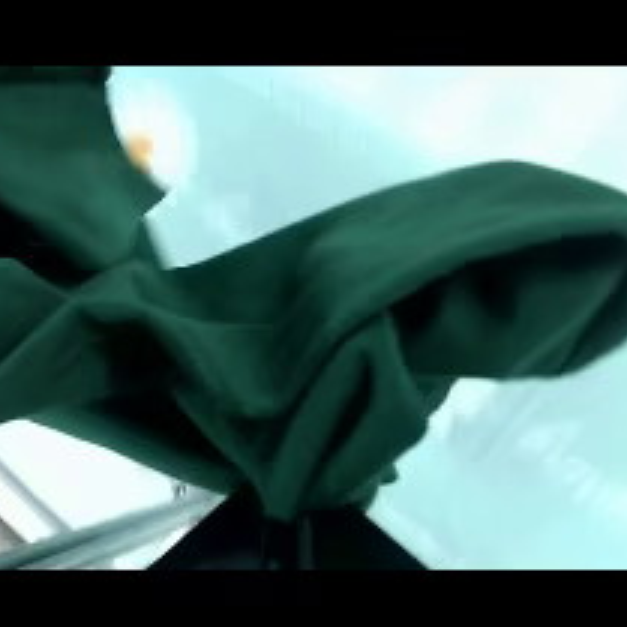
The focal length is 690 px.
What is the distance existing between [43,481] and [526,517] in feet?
1.39

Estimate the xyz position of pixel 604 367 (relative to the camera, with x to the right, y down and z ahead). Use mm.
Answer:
(207, 39, 503)

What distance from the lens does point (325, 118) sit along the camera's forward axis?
1.884ft

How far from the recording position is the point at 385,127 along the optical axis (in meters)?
0.57

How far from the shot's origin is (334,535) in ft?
0.49

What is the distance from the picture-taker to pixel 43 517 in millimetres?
621

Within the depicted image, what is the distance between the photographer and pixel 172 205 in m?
0.61

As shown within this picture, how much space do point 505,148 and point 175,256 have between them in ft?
0.93

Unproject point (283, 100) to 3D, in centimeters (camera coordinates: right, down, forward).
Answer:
(-2.5, -17.7, 58.5)

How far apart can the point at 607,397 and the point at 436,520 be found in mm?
153

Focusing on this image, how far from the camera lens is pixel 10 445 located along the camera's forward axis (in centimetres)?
63.6

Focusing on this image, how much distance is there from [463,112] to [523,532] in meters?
0.32

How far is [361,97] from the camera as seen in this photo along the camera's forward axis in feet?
1.89

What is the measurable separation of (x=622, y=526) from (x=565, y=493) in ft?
0.14

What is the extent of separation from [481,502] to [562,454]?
2.68 inches

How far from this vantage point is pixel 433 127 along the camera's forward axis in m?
0.56

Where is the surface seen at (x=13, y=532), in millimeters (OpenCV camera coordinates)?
(-285, 208, 630)

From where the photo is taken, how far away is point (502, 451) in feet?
1.68
